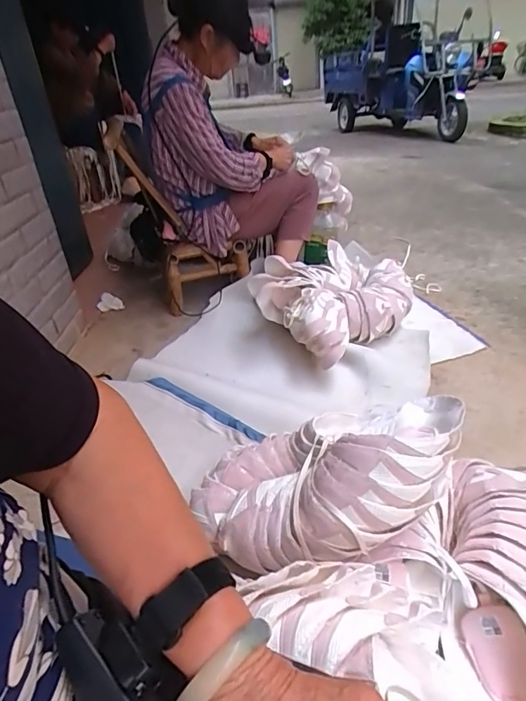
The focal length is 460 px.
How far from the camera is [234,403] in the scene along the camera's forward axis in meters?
1.148

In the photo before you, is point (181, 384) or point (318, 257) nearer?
point (181, 384)

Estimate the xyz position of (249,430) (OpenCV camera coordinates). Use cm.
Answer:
(-3.1, 18.3, 104.8)

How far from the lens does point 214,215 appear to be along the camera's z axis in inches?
55.17

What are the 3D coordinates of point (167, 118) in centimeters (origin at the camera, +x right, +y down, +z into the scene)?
(-26.2, -63.4, 124.8)

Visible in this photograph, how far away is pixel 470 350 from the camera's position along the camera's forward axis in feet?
4.393

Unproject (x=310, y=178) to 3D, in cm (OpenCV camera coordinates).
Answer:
(15.6, -56.8, 150.6)

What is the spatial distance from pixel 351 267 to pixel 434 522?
0.935m

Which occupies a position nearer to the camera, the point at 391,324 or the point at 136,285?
the point at 391,324

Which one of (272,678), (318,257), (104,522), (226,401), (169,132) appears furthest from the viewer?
(318,257)

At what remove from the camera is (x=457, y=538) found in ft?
2.375

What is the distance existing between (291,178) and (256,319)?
1.555 feet

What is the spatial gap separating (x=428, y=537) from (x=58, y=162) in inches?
70.96

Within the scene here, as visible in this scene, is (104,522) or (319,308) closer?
(104,522)

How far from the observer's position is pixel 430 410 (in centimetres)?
73.6

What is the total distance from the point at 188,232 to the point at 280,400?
644 mm

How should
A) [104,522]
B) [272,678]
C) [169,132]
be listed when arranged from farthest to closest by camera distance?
[169,132]
[104,522]
[272,678]

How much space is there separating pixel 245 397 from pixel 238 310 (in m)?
0.465

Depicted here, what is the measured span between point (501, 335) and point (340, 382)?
55.8cm

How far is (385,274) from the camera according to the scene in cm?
138.5

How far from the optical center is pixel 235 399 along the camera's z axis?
1.160m

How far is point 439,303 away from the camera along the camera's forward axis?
1.591m

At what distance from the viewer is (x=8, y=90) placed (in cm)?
111.2
